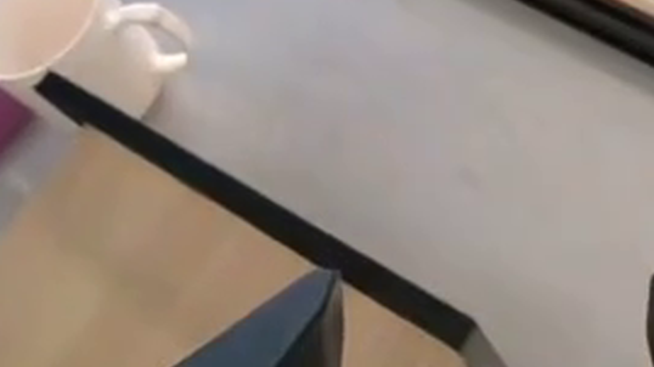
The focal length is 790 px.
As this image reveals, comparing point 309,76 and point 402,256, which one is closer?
point 402,256

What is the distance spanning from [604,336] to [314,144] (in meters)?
0.20

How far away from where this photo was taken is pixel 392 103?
47.3 centimetres

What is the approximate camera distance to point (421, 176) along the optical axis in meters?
0.45

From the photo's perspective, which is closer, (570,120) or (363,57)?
(570,120)

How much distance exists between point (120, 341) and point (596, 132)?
0.27 metres

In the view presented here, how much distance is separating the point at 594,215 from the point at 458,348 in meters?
0.21

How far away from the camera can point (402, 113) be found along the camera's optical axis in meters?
0.47

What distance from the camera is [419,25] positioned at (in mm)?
488

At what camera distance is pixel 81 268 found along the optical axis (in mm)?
314

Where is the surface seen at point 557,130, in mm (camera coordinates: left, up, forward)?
(-131, 30, 431)

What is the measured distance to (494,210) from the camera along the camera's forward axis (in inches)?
16.76

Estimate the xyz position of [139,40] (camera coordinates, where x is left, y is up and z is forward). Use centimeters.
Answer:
(11.3, 8.9, 50.8)

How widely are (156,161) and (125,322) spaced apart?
0.196 feet

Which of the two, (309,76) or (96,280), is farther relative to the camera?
(309,76)

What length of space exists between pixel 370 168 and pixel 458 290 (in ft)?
0.30

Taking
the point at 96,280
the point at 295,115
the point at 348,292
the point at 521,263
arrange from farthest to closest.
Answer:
1. the point at 295,115
2. the point at 521,263
3. the point at 96,280
4. the point at 348,292

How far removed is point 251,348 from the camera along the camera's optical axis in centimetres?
8.0

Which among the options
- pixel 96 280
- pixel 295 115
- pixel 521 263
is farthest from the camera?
pixel 295 115

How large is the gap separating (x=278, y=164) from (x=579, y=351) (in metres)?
0.21

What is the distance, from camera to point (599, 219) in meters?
0.40

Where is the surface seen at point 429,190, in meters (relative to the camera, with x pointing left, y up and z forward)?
(-0.059, -0.004, 0.443)

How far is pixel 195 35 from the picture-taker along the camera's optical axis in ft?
1.78
